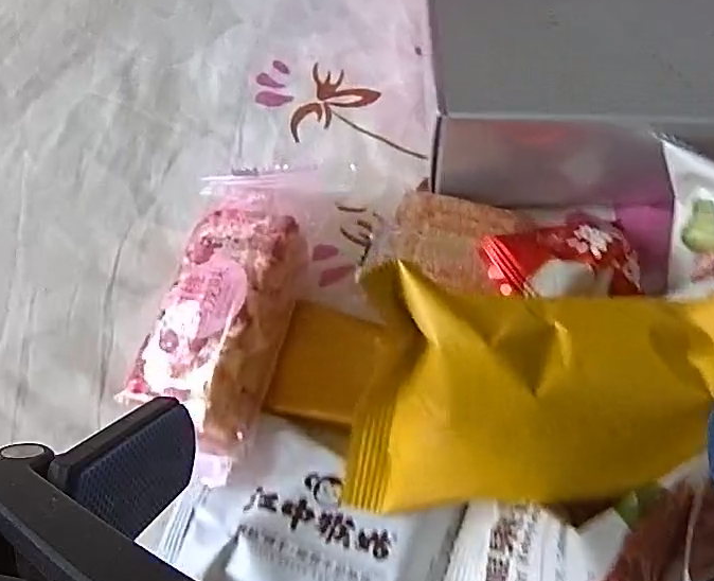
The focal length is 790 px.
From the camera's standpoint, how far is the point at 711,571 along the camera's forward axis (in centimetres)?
17.1

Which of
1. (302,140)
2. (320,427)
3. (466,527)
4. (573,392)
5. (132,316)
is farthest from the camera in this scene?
(302,140)

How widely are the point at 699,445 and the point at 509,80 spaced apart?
17.3 cm

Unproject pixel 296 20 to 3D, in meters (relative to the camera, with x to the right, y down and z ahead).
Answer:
(-0.028, -0.114, 0.324)

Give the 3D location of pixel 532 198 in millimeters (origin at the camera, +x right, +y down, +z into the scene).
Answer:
(60, -31, 265)

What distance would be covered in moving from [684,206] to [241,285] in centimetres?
13.8

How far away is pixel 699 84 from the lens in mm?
296

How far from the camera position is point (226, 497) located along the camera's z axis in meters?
0.22

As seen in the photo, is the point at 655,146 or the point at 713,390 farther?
the point at 655,146

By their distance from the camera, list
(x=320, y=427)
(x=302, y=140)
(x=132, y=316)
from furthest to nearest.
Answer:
(x=302, y=140), (x=132, y=316), (x=320, y=427)

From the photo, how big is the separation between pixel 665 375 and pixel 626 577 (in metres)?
0.05

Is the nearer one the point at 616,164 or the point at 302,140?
the point at 616,164

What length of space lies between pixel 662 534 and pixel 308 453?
100mm

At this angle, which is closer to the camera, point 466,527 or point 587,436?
point 587,436

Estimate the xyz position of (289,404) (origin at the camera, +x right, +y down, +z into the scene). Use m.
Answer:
(-0.020, 0.034, 0.236)

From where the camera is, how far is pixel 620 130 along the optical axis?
9.12 inches

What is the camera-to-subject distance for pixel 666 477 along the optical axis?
177 millimetres

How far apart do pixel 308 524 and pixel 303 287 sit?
0.272 ft

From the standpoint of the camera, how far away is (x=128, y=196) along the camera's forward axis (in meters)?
0.28

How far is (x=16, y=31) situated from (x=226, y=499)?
239 millimetres

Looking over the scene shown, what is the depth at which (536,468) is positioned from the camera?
6.99 inches

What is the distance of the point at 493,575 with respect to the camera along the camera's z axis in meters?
0.18

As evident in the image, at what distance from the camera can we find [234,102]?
0.30 metres
